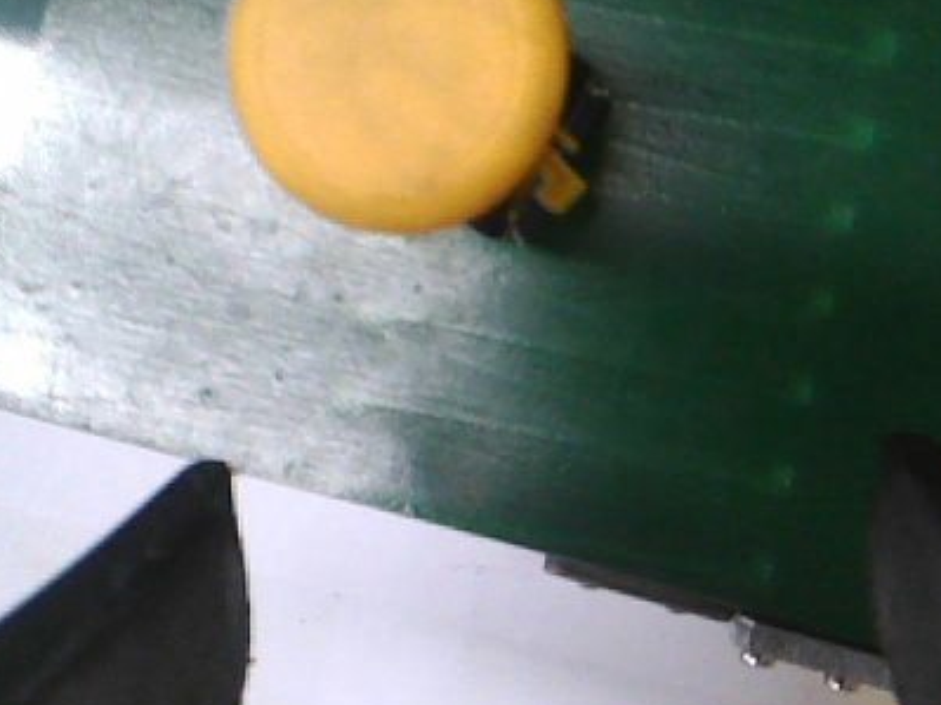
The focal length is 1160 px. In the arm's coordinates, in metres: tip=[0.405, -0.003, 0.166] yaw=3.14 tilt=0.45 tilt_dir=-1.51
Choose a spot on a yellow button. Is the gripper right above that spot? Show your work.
Yellow button: pixel (397, 29)
Spot straight below the gripper: (585, 449)
Offset right in the image ≈ -0.018 m
Offset up in the image ≈ 0.054 m
Image right, in the arm's axes = (cos(yaw), sin(yaw)) = (cos(3.14), sin(3.14)) = (-1.000, 0.002)
Image up, in the arm's axes = (-sin(yaw), cos(yaw)) = (-0.002, -1.000)
Move = offset right * image right + offset up * image up = -0.018 * (-1.000, 0.002) + 0.054 * (-0.002, -1.000) = (0.018, -0.054) m
Target = tip + move = (0.405, -0.003) + (0.018, -0.054) = (0.423, -0.057) m
Length of the move = sqrt(0.018^2 + (-0.054)^2) = 0.057 m
Lined up (within 0.02 m)? 0.057 >= 0.02, so no
